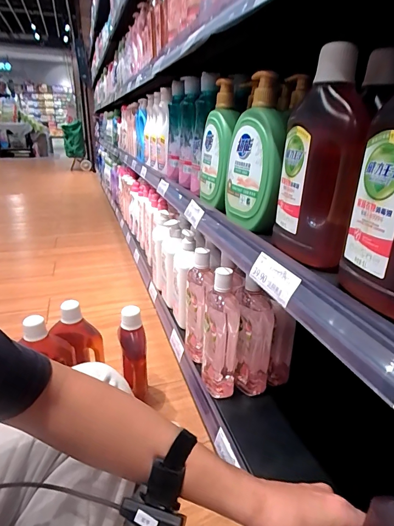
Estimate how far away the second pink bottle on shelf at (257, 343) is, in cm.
68.1
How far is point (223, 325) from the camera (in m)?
0.630
